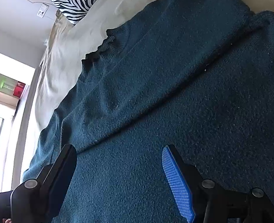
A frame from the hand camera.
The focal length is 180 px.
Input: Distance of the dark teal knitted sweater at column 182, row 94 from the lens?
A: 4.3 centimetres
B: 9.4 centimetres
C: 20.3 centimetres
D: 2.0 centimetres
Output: C
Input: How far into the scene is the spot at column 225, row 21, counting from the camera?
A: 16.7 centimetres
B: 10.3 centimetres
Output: A
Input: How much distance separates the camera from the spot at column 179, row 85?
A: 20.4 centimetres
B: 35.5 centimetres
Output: A
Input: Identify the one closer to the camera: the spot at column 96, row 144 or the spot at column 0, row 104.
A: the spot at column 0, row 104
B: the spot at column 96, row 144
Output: B
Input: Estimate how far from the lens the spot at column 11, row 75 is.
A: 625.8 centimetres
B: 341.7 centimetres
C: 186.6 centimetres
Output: C
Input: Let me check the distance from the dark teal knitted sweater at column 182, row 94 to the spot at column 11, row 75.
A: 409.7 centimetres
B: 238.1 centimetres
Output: B
